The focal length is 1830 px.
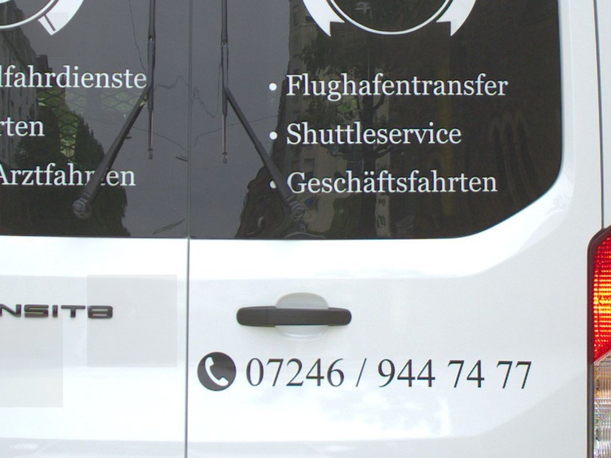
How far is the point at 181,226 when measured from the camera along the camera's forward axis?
11.9ft

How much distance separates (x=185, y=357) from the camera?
374 centimetres

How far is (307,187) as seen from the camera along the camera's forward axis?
3816 millimetres

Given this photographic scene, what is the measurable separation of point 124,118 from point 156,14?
0.24 m

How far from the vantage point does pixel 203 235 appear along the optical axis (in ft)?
12.4

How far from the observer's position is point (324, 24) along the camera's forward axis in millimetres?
3840

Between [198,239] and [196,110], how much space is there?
27 centimetres

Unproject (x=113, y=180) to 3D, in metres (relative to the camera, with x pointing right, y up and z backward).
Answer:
(-0.39, 0.10, -3.68)

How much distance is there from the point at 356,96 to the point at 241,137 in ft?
1.07

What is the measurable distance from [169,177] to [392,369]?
602mm

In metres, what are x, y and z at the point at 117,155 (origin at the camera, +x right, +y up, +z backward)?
(-0.39, 0.15, -3.76)

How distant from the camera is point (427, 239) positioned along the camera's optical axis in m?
3.85

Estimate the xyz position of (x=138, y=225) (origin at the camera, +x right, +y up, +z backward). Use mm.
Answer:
(-350, 8, -3827)

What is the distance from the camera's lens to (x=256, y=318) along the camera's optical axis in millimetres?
3786

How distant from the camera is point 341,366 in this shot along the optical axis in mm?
3797

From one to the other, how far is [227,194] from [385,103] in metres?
0.39

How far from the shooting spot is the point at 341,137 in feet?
12.4

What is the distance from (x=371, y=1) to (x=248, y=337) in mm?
751
